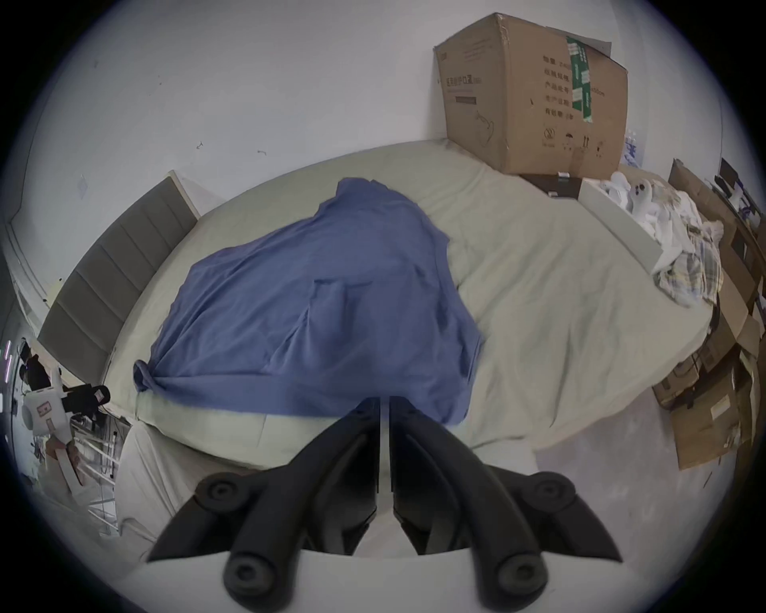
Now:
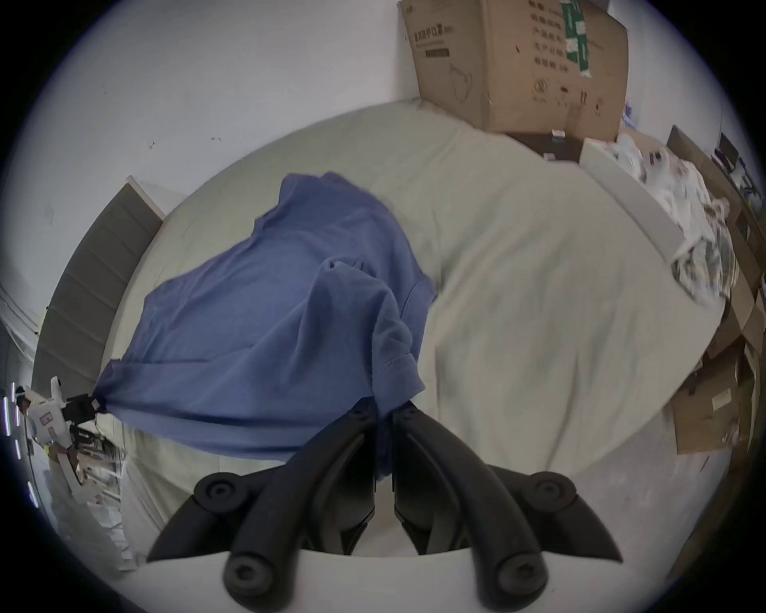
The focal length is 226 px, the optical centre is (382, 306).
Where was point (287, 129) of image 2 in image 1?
[326, 152]
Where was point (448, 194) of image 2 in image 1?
[472, 219]
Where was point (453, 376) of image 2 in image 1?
[479, 335]
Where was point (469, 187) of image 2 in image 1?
[488, 215]
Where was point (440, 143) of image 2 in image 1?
[465, 179]
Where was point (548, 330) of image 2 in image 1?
[546, 311]
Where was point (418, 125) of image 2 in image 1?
[447, 162]
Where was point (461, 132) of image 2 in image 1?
[482, 171]
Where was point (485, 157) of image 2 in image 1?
[501, 193]
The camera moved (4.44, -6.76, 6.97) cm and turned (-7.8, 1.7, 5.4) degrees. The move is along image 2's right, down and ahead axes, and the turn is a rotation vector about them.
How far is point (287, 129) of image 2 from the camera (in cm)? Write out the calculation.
In image 1: (326, 152)
Lens distortion: too large to triangulate
Depth ≈ 74.6 cm
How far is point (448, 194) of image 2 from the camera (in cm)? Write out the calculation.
In image 1: (472, 219)
Lens distortion: too large to triangulate
Depth ≈ 28.8 cm
